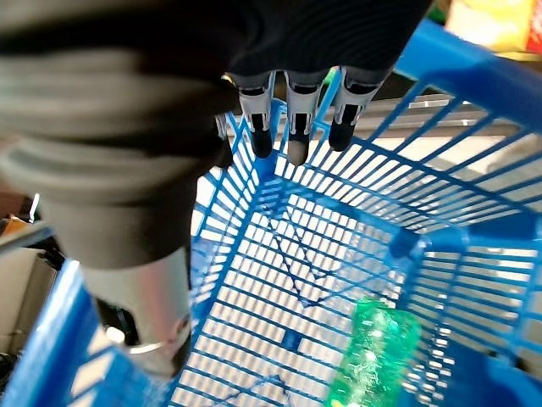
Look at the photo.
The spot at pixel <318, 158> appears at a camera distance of 10.5 inches.
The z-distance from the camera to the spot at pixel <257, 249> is 13.1 inches.
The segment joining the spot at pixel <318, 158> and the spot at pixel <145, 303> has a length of 8.8 inches.
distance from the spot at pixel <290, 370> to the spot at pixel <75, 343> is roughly 9.9 inches
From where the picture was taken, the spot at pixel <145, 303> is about 3.3 inches away.
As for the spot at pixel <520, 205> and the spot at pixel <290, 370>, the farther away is the spot at pixel <290, 370>.
